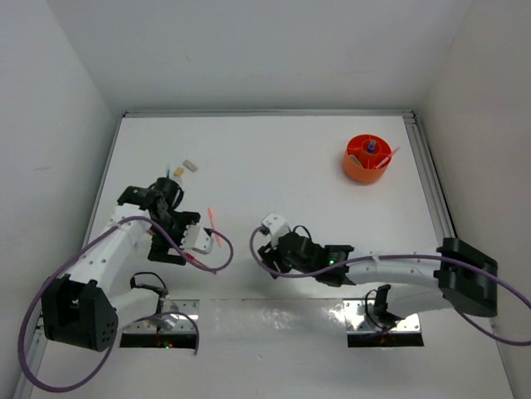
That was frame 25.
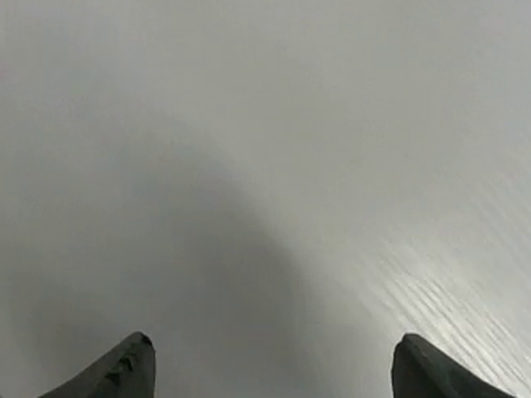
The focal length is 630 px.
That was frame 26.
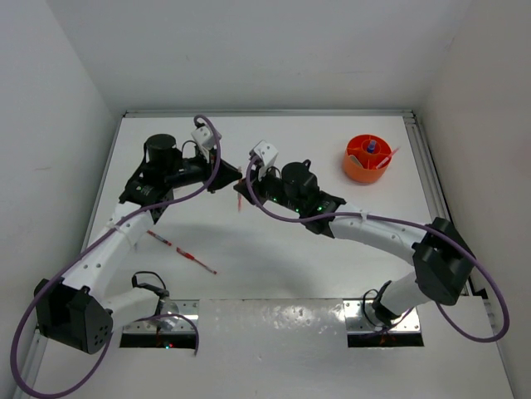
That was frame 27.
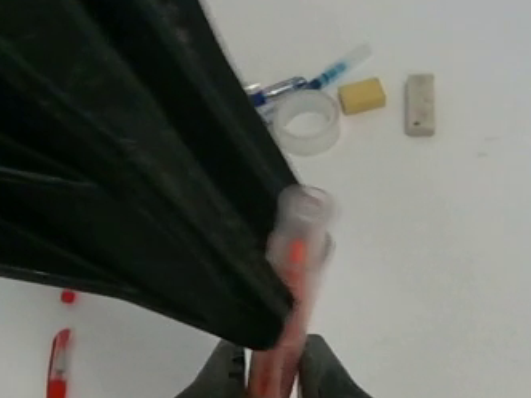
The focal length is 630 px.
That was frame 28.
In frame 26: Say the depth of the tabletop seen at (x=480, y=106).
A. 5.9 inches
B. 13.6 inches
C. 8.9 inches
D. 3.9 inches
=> C
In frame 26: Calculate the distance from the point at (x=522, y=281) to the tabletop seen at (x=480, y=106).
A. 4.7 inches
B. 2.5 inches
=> B
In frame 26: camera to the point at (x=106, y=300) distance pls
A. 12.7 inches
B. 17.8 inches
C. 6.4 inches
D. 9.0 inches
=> D
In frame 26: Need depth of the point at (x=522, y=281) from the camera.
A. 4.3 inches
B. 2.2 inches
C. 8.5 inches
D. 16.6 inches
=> C
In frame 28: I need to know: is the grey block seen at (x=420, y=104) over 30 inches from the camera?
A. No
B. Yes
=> A
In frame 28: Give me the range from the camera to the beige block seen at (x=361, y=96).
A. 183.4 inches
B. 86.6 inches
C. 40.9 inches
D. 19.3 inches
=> D
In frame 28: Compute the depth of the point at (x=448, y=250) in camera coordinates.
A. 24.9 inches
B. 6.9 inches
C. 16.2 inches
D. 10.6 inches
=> C
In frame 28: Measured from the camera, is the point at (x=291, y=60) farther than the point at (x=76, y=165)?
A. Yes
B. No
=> A
